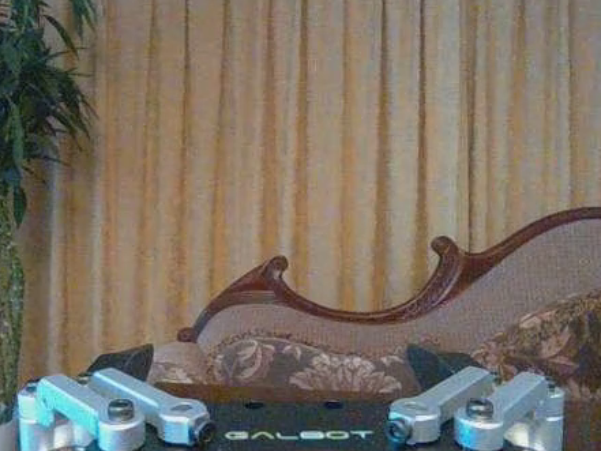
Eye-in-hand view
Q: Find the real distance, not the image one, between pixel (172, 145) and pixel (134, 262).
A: Looks like 0.56 m.
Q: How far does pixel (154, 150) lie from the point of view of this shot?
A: 2.40 m or so.
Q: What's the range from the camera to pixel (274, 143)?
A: It's about 2.38 m away.
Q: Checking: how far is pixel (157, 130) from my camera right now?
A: About 2.39 m.
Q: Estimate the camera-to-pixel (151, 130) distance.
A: Close to 2.39 m.
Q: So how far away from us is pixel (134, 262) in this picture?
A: Depth: 2.41 m.
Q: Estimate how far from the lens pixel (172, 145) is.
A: It's about 2.40 m away.
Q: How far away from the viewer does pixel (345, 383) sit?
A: Around 1.57 m.
